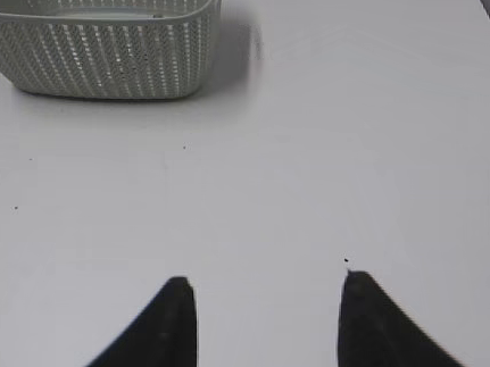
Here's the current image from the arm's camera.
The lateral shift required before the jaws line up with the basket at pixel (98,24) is 12.0 cm left.
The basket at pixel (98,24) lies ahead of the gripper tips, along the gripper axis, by 33.0 cm.
